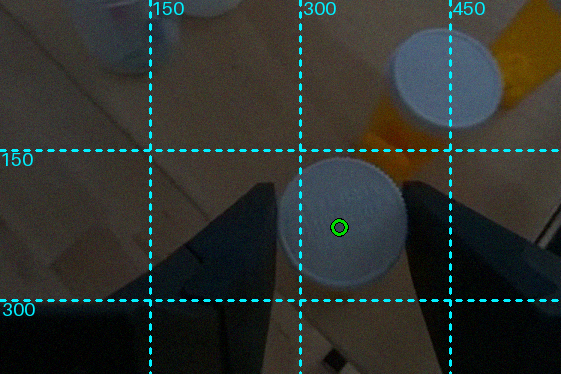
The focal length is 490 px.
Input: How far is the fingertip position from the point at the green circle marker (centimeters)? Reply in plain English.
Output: Estimated at 1.5 cm.
